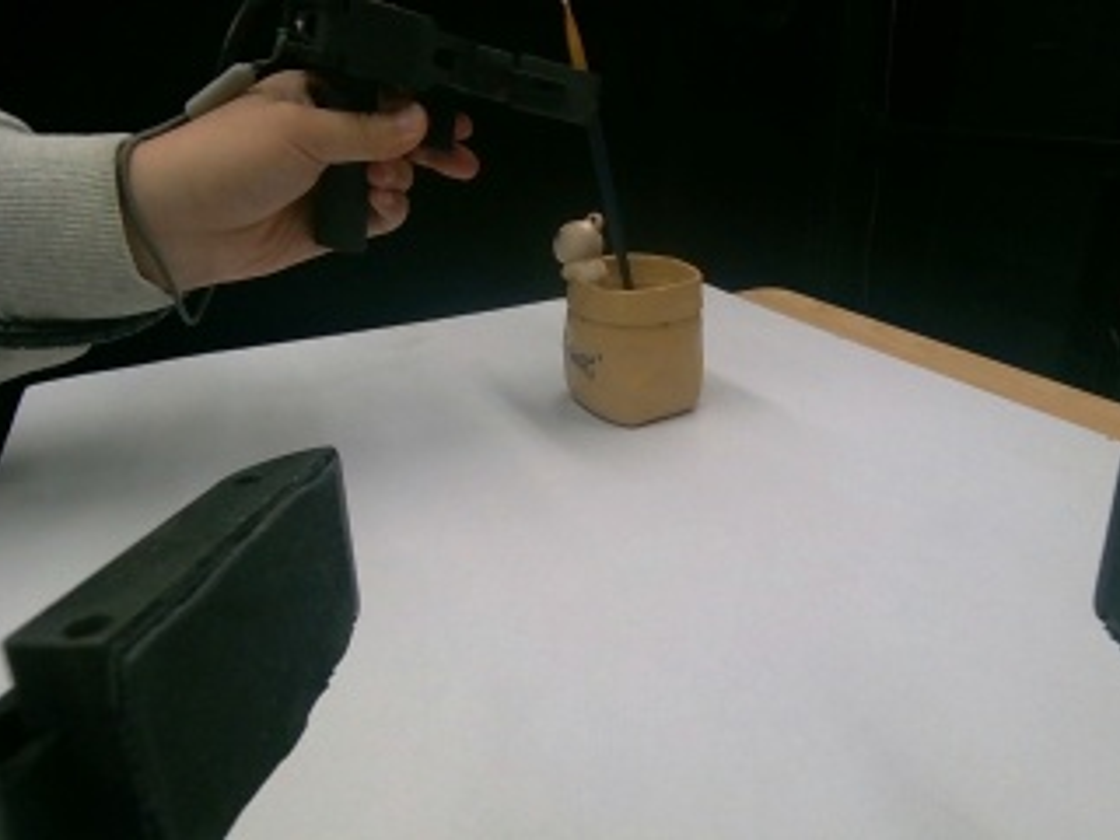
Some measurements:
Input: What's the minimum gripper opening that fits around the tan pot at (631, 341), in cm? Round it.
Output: 7 cm
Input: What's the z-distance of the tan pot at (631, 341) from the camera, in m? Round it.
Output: 0.39 m
